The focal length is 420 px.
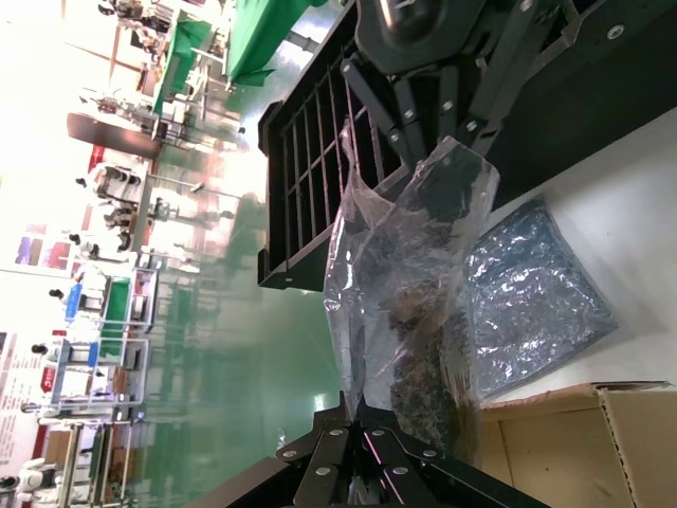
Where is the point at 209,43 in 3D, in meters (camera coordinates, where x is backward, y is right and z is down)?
(-5.355, -1.635, -2.703)

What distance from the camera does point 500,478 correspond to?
0.427 metres

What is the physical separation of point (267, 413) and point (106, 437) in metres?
3.926

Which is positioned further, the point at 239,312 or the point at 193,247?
the point at 193,247

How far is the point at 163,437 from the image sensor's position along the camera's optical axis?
5215 millimetres

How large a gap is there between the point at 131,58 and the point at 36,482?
630.9 centimetres

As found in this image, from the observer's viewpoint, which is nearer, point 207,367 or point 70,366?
point 207,367

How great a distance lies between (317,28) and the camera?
2195mm

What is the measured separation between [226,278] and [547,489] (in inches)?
162.57

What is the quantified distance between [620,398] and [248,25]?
1.840 m

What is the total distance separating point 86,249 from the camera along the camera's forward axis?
6163mm

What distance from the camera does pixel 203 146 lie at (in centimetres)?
585.7

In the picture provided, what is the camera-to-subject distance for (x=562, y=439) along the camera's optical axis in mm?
385

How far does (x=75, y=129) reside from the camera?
644.3cm

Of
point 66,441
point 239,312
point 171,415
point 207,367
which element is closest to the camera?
point 239,312

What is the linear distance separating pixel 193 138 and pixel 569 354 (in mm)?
6758

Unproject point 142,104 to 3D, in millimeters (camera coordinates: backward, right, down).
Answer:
(-6052, -2842, -2169)

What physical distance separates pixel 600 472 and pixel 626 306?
0.145 meters

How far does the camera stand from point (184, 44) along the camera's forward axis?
193.28 inches

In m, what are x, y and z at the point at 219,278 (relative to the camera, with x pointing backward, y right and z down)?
(-4.495, -1.258, 0.291)

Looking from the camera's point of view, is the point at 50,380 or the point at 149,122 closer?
the point at 50,380

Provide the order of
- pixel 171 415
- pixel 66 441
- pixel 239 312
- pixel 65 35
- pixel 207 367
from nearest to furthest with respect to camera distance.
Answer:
pixel 239 312, pixel 207 367, pixel 171 415, pixel 66 441, pixel 65 35

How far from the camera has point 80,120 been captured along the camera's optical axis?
6403mm
